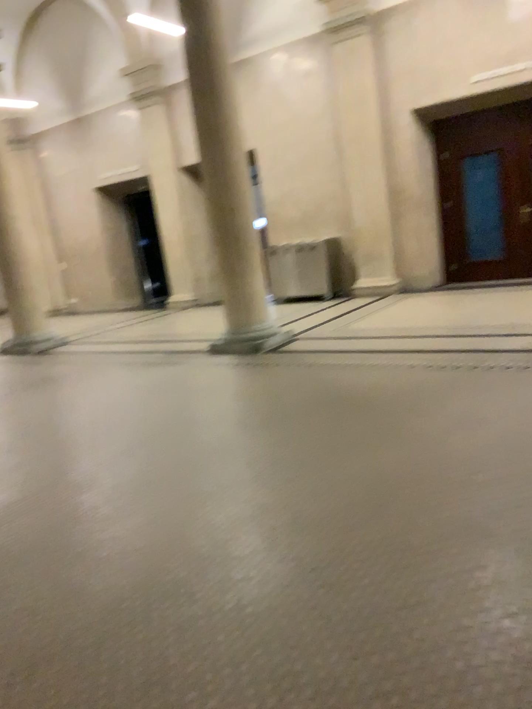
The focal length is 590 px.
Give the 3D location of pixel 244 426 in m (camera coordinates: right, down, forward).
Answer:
(-0.15, 0.58, 4.27)

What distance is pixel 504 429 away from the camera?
3518 millimetres

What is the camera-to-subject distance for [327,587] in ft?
7.32

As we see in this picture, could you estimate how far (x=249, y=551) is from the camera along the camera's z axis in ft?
8.41

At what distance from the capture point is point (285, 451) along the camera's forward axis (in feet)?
12.0

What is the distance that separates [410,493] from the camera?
288 cm

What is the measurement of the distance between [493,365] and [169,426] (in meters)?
2.65

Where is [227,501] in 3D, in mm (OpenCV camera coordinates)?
(-196, 807, 3082)

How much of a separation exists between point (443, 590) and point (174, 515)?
1415 mm

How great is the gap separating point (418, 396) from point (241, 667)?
2.83m

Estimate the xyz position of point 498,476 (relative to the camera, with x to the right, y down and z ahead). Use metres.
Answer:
(1.16, 0.64, 2.93)

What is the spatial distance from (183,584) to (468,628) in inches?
43.3

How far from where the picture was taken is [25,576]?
104 inches

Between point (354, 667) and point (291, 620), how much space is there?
0.32 meters

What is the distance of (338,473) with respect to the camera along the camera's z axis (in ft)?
10.6

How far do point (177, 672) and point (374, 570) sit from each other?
83cm

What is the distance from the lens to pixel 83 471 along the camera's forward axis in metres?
3.82

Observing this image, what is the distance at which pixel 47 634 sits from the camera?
220 cm
